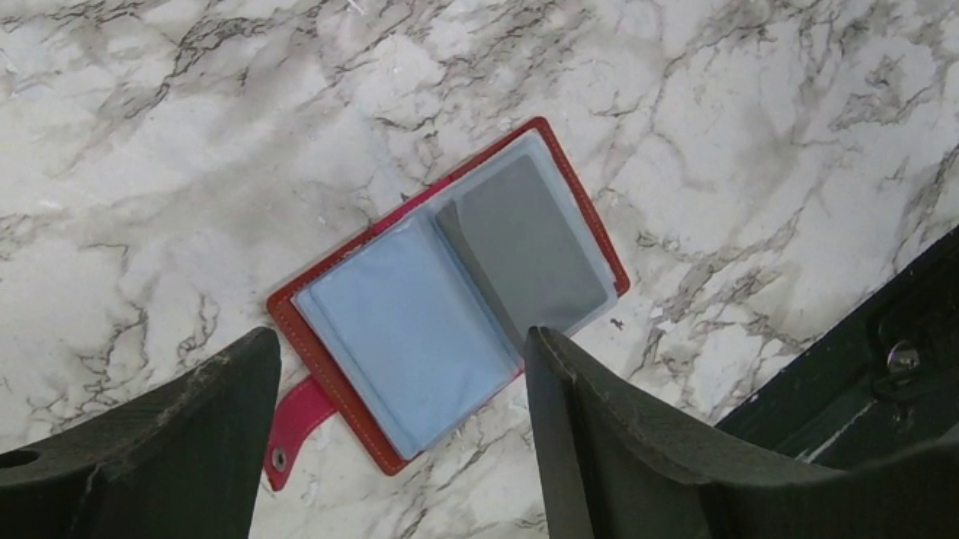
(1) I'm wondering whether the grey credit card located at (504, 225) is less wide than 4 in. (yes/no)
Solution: Yes
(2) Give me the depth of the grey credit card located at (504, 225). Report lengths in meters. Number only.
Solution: 0.292
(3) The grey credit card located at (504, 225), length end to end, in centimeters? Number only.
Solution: 8.5
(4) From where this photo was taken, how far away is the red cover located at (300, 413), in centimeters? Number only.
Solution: 27.9
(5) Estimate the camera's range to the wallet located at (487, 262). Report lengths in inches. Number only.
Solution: 11.5
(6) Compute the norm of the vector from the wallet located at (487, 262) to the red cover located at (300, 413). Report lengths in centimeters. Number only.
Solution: 10.8
